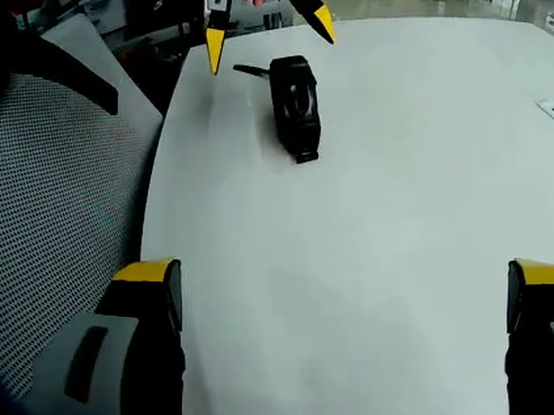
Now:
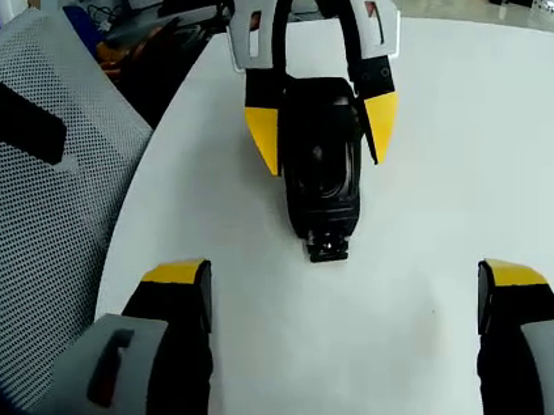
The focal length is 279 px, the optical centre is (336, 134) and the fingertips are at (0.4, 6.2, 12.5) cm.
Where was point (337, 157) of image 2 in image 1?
[304, 96]
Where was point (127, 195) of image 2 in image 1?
[154, 162]
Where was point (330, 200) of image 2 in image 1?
[303, 118]
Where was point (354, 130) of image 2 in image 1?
[312, 78]
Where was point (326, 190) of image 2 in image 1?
[300, 109]
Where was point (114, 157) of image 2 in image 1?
[139, 136]
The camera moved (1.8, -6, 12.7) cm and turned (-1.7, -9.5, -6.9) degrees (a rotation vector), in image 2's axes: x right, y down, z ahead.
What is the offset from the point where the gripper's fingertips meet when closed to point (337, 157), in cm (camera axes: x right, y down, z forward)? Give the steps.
Match in image 1: (304, 96)
Lens distortion: small
Without the rotation = (304, 96) rotated by (1.7, 9.5, 6.9) degrees = (356, 87)
Disparity in y = 87 − 157 = -70 px
Pixels from centre = 87 − 134 = -47 px
Depth = (focal length × move down − pixels from centre × move ahead) ÷ disparity = (279 × (-6) − (-47) × 12.7) ÷ (-70) = (-1674 − (-596.9)) ÷ (-70) = -1077.1 ÷ (-70) = 15.4 cm
Right of the camera = (x − centre x) × depth ÷ focal length = (337 − 336) × 15.4 ÷ 279 = 0.1 cm
Down from the camera = (y − centre y) × depth ÷ focal length = (157 − 134) × 15.4 ÷ 279 = 1.3 cm
From the fingertips = (right, down, depth) − fingertips = (0.1, 1.3, 15.4) − (0.4, 6.2, 12.5) = (-0.3, -4.9, 2.9) cm
Between the fingers? no
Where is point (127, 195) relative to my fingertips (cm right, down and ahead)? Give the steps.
Match in image 1: (154, 162)
Lens distortion: too large to triangulate
Estimated depth ≈ 19.8 cm
Right of the camera ≈ -19.1 cm
Down from the camera ≈ 5.6 cm
From the fingertips = (right, down, depth) − fingertips = (-19.1, 5.6, 19.8) − (0.4, 6.2, 12.5) = (-19.5, -0.6, 7.3) cm
Between the fingers? no
